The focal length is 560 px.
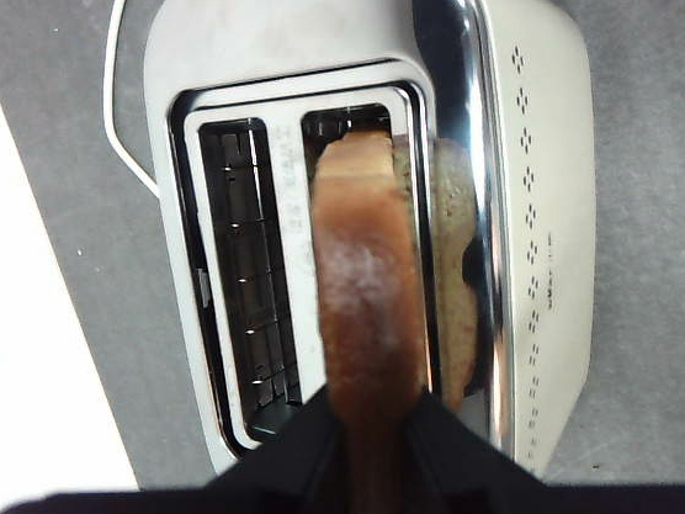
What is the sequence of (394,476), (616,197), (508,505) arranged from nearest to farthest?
1. (508,505)
2. (394,476)
3. (616,197)

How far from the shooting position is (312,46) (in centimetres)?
18.6

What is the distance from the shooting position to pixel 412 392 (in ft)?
0.324

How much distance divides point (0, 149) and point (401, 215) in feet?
2.127

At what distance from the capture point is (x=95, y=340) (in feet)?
2.113

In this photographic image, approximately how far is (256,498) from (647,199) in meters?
0.304

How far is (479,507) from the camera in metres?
0.062

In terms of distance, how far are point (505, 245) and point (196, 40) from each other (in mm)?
137

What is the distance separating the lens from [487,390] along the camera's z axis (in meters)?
0.184

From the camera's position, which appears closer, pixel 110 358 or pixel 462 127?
pixel 462 127

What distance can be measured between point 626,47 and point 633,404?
0.207 m

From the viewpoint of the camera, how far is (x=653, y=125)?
0.959 ft

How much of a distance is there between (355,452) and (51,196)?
608 millimetres

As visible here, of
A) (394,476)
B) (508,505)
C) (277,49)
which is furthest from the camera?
(277,49)

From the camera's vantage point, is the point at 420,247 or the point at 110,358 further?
the point at 110,358

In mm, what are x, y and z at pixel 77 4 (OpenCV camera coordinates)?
(-236, -226, 519)

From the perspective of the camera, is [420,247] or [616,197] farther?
[616,197]

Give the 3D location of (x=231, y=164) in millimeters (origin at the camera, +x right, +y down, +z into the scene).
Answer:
(-48, -40, 246)

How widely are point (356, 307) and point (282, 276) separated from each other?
0.184m

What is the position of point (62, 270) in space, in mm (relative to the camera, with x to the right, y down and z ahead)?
(-310, 15, 641)

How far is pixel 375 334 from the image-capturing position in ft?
0.307

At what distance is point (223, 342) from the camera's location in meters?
0.254

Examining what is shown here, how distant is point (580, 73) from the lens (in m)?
0.270
